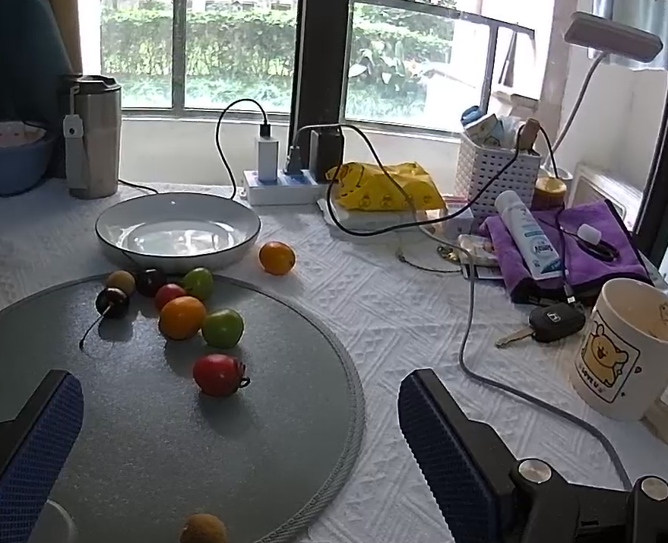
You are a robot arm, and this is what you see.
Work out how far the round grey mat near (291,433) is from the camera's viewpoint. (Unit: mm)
294mm
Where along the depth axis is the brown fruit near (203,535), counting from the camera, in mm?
197mm
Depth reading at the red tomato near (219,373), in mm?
299mm
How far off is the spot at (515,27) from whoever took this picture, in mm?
2026mm
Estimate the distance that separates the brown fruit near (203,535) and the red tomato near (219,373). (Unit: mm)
121mm
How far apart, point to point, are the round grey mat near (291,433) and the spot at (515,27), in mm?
2386mm
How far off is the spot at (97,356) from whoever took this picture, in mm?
320mm
